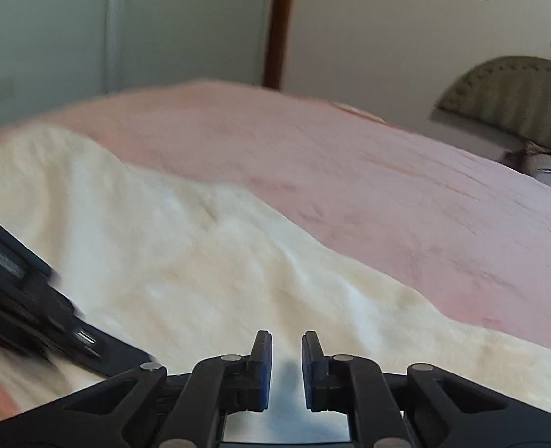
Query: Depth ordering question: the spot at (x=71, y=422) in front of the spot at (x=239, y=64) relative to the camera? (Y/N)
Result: Y
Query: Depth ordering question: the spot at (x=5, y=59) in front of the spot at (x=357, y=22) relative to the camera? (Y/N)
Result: Y
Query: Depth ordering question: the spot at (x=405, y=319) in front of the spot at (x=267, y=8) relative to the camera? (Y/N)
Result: Y
